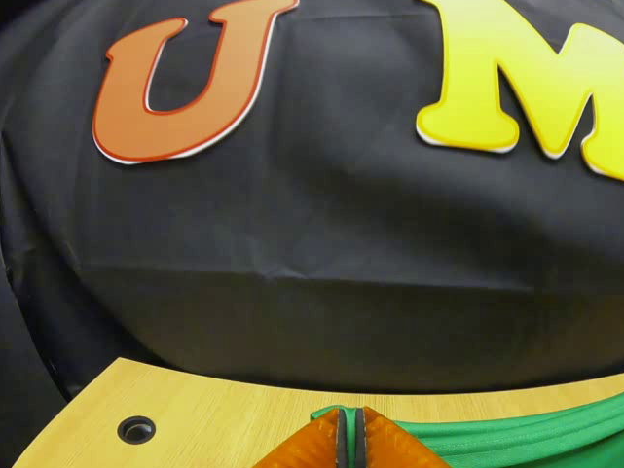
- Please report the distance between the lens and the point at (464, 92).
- Maybe 287 mm.
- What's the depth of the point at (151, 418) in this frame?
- It's about 280 mm away.
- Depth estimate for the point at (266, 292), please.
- I'd estimate 357 mm.
